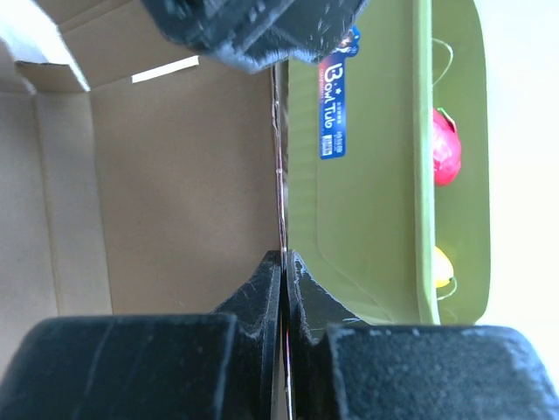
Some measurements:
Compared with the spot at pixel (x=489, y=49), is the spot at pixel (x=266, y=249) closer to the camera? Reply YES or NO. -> YES
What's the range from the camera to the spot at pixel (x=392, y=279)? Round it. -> roughly 27 centimeters
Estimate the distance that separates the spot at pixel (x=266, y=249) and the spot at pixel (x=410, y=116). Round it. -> roughly 18 centimeters
